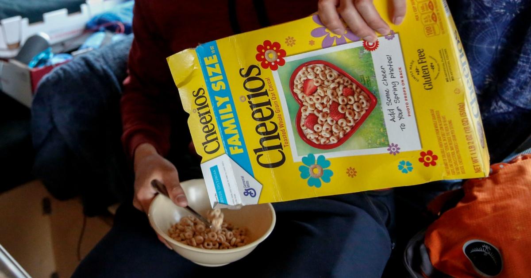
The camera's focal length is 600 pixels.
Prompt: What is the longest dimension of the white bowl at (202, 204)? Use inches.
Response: 6.3 in

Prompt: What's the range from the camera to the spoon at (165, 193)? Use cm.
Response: 78.9 cm

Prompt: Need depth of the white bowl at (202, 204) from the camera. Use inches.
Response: 32.4 in

